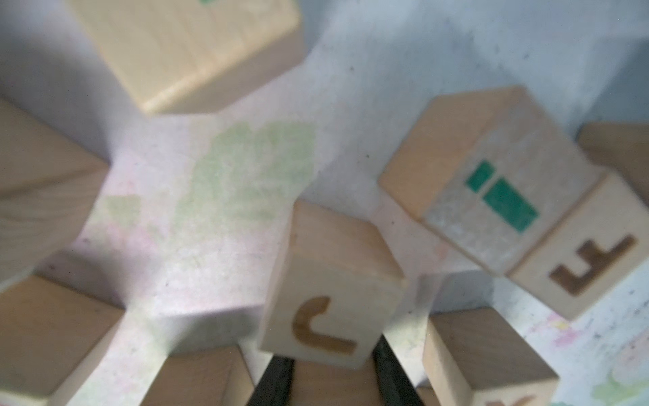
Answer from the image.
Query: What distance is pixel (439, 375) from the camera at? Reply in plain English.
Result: It's roughly 0.091 metres from the lens.
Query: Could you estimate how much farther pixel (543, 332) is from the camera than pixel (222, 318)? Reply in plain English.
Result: Around 0.022 metres deeper.
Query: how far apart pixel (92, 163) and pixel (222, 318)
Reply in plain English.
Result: Around 0.062 metres.
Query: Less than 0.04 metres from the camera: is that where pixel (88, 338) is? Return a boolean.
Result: false
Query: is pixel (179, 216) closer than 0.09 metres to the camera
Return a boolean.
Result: true
